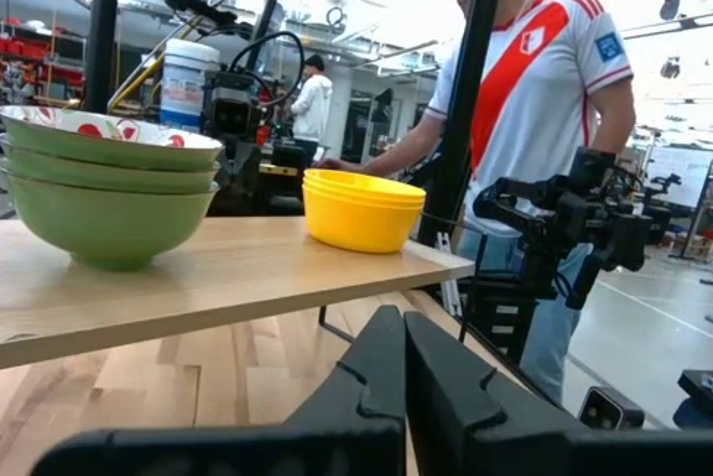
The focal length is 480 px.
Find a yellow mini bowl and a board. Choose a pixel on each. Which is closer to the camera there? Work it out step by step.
Yellow mini bowl: at (355, 226), depth ≈ 44.8 cm
Board: at (680, 161), depth ≈ 345.4 cm
Compare the depths: 44.8 < 345.4
Answer: yellow mini bowl
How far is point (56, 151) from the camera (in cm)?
24.2
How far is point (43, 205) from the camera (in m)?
0.257
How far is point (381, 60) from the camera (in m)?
3.974
